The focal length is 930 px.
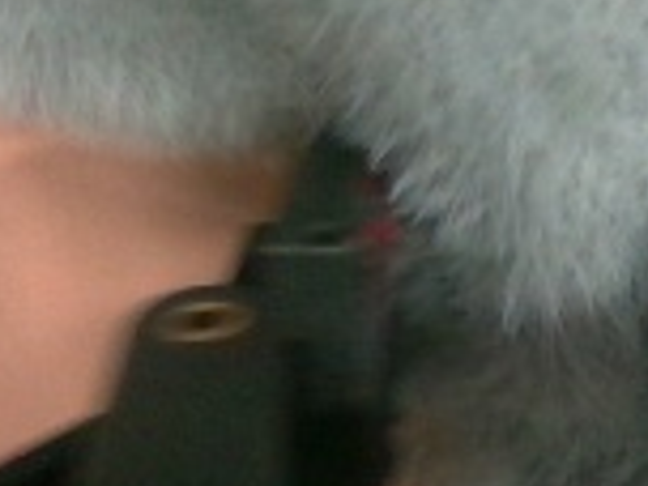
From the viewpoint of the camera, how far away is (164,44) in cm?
9.8

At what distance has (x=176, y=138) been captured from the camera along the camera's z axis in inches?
3.96

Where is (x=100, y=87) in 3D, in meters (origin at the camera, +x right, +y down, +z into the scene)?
(-0.023, -0.016, 0.100)

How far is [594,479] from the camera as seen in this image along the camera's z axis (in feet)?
0.32

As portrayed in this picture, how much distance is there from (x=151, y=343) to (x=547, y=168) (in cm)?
4.0

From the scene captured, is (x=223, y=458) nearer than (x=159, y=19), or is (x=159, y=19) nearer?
(x=223, y=458)

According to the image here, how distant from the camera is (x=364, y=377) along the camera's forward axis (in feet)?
0.24

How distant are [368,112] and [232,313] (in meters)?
0.03

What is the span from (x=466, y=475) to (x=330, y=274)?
3.7cm

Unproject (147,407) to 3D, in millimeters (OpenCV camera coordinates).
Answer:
(-11, 11, 65)

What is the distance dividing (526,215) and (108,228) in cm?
7.3

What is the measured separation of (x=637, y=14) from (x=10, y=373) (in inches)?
4.33

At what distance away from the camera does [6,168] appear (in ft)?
0.48

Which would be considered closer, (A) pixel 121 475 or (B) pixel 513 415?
(A) pixel 121 475

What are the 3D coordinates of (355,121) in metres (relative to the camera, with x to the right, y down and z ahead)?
(0.003, -0.012, 0.092)

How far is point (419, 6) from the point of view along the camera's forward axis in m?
0.09

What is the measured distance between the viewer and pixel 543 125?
8.6cm

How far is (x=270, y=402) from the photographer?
64mm

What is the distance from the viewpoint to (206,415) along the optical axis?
64 millimetres

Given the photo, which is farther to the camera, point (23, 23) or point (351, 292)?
point (23, 23)

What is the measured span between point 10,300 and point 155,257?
2.6cm
